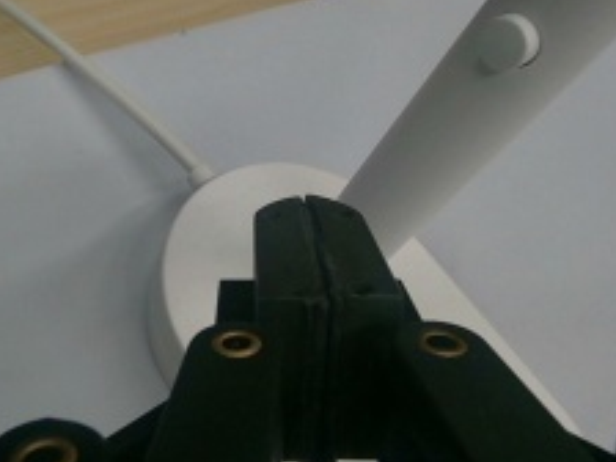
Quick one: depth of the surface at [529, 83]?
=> 0.110 m.
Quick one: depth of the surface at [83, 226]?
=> 0.208 m.
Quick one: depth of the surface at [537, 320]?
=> 0.272 m.
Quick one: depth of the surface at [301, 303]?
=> 0.077 m.
